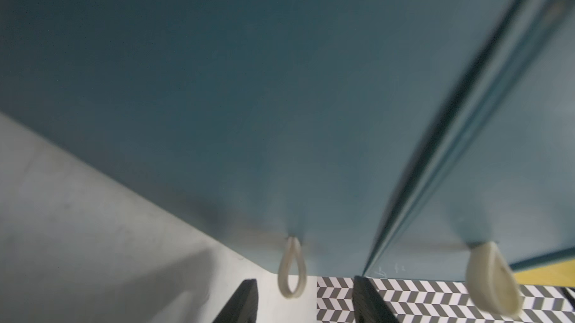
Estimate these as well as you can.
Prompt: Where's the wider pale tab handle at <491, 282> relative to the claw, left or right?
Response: right

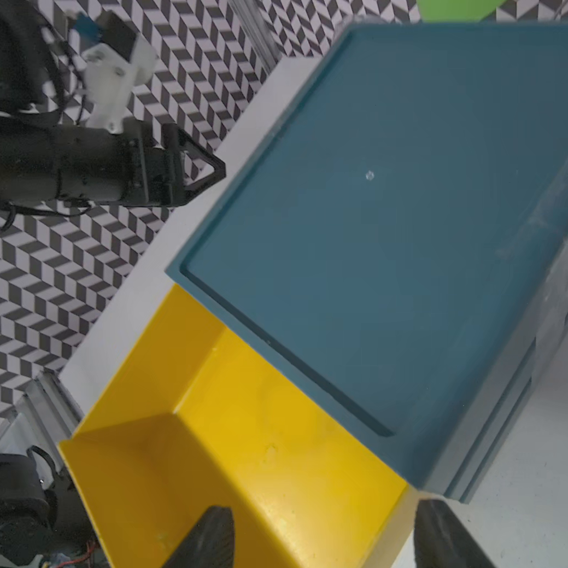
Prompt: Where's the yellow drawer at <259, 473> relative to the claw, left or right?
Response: left

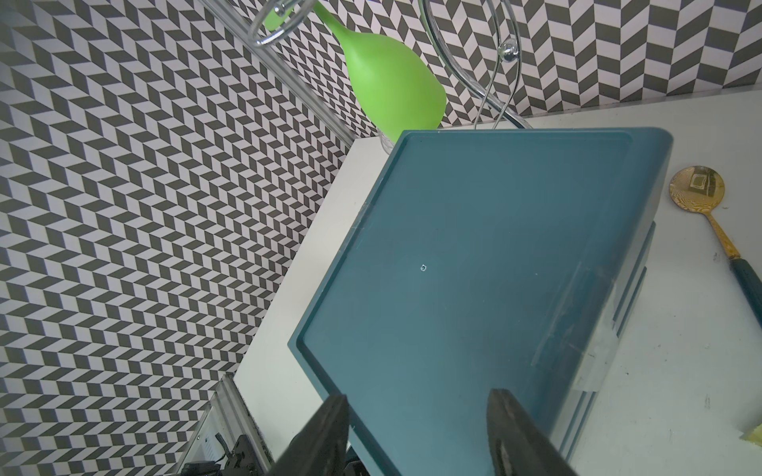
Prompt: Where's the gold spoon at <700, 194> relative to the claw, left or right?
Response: right

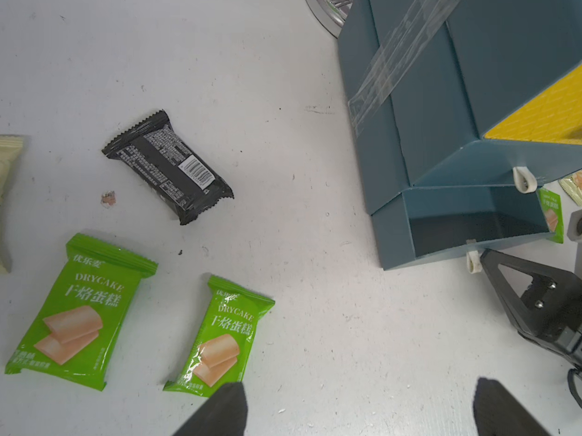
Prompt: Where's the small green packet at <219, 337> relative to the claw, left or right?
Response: left

